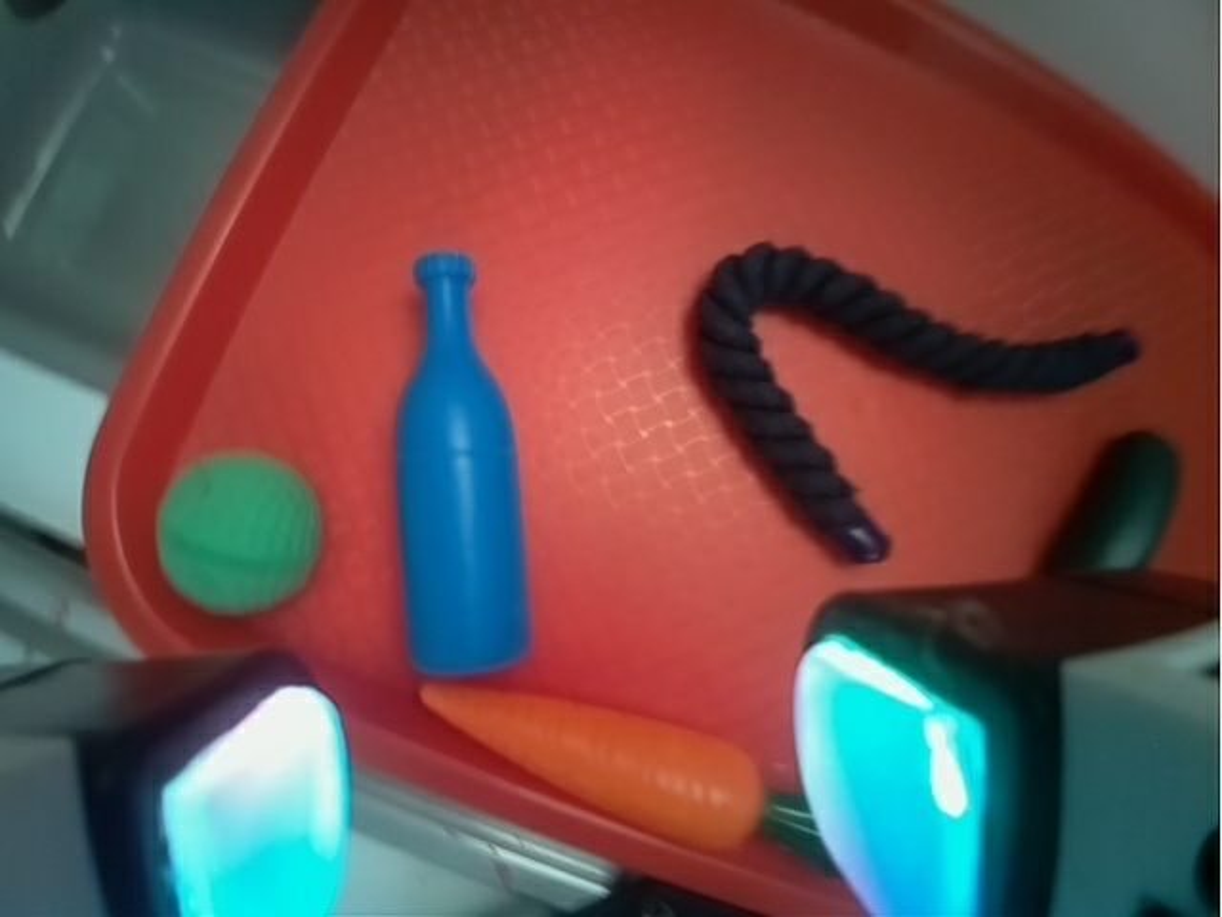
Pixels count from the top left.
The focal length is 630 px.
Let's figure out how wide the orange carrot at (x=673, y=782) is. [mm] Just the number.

22

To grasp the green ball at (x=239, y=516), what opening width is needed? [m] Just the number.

0.040

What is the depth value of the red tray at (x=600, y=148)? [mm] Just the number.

190

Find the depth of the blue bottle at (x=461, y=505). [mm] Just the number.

157

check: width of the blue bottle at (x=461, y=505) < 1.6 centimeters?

no

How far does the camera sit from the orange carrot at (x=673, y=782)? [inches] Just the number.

6.1

